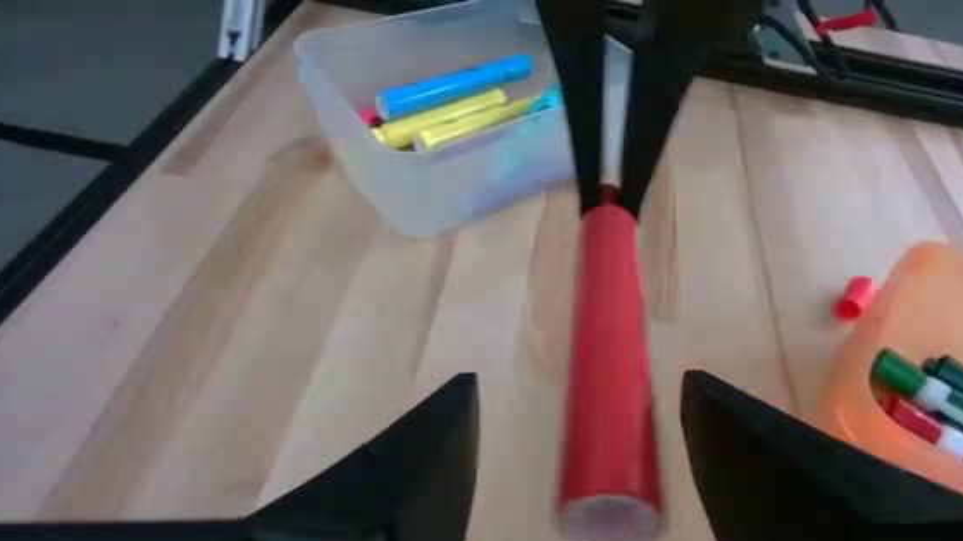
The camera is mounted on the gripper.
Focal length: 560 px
Query: Pushed sideways the long way to the frame's border, which border does the orange bin @ (951, 309) hit, right or left?
Result: Left.
Query: Which direction in the picture, right or left, would the yellow marker @ (405, 126) travel if it were pushed directly toward the gripper?
Result: Right.
